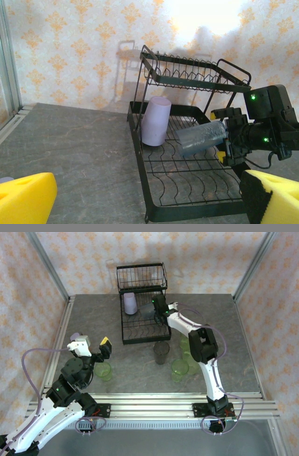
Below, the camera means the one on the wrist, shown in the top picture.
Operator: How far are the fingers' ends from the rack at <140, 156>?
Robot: 35.6 cm.
